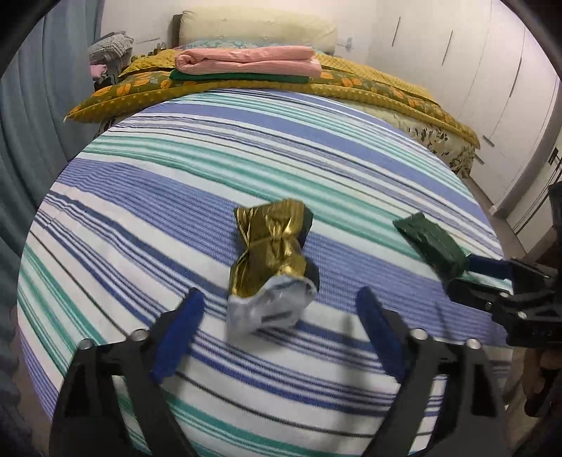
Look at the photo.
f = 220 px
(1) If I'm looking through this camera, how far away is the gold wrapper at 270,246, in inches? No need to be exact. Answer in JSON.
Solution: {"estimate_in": 4}
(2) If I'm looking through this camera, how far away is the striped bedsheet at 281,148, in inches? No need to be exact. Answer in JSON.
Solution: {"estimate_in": 9}
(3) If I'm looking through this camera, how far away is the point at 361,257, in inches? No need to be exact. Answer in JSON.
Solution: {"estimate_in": 6}
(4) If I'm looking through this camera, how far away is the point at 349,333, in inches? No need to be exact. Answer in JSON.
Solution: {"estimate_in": 5}
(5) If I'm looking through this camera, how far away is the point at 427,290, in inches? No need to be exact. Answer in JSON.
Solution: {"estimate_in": 6}
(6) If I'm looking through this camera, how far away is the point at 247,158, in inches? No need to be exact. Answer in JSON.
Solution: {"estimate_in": 8}
